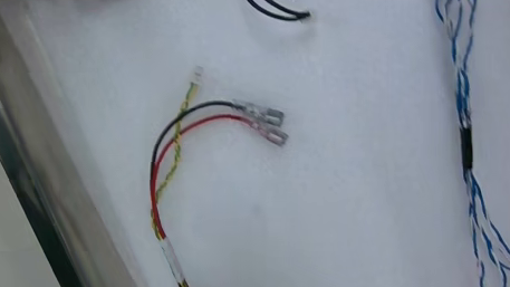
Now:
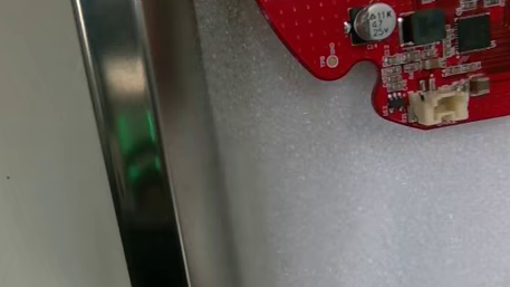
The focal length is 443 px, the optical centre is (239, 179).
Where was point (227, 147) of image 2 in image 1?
[19, 34]
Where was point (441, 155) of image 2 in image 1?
[119, 9]
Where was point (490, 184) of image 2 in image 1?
[148, 18]
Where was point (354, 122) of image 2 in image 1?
[73, 4]
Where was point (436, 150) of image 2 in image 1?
[115, 7]
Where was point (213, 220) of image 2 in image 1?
[22, 73]
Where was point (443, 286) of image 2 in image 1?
[149, 81]
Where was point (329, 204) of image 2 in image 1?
[77, 51]
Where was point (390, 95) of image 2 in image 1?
out of view
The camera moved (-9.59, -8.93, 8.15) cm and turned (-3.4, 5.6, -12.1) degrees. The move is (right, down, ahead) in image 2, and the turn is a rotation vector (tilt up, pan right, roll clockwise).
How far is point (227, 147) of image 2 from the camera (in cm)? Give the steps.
Same point in image 1: (19, 34)
Lens distortion: small
Corrected for the turn = (19, 34) rotated by (3.4, -5.6, 12.1) degrees = (-2, -56)
Disparity in x = -2 − 227 = -229 px
Pixels from centre = -2 − 239 = -241 px
Depth = (focal length × move right − pixels from centre × move ahead) / disparity = (443 × (-9.59) − (-241) × 8.15) / (-229) = (-4248.37 − (-1964.15)) / (-229) = -2284.22 / (-229) = 10.0 cm
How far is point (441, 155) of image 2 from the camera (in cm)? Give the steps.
Same point in image 1: (119, 9)
Lens distortion: small
Corrected for the turn = (119, 9) rotated by (3.4, -5.6, 12.1) degrees = (111, -55)
Disparity in x = 111 − 441 = -330 px
Pixels from centre = 111 − 239 = -128 px
Depth = (focal length × move right − pixels from centre × move ahead) / disparity = (443 × (-9.59) − (-128) × 8.15) / (-330) = (-4248.37 − (-1043.2)) / (-330) = -3205.17 / (-330) = 9.7 cm
